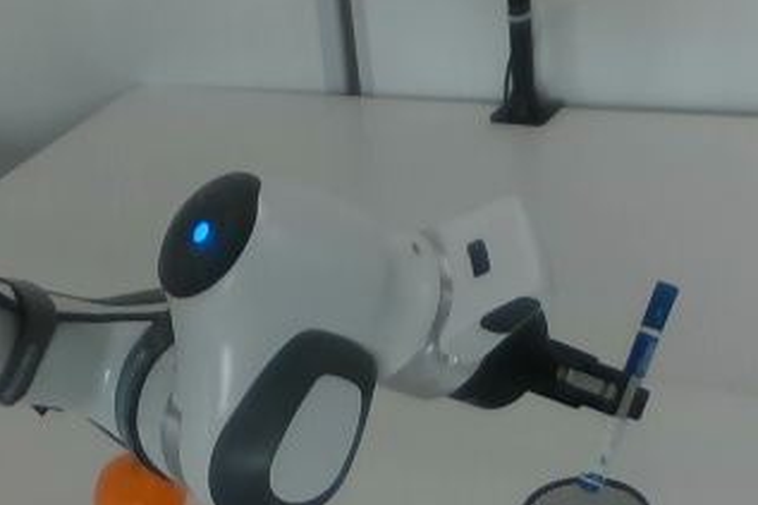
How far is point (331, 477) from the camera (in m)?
0.75
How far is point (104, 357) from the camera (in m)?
0.80
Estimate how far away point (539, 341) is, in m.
0.83
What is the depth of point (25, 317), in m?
0.75
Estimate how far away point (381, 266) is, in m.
0.74
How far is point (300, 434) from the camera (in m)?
0.72
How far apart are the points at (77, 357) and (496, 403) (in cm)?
24.2
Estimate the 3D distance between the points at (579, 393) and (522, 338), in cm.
8.9
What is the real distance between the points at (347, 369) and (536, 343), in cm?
14.7
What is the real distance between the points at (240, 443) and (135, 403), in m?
0.09
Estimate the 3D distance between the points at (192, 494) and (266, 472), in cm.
5.3
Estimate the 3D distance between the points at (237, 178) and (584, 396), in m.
0.29
